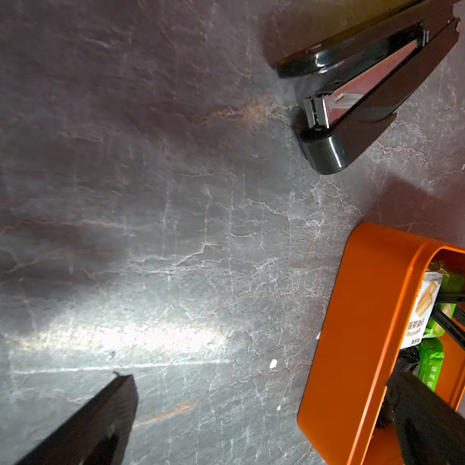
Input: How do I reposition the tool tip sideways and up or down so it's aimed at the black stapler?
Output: I'd say 2.6 inches to the right and 4.0 inches up.
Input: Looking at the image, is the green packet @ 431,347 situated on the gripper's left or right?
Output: Looks like right.
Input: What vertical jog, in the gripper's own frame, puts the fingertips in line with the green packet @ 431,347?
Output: The TCP, moving up or down in the gripper's own frame to center on the green packet @ 431,347, needs to go 5.5 inches down.
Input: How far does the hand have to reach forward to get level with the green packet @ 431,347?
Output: 5.5 inches.
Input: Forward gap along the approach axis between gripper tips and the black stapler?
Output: Roughly 4.8 inches.
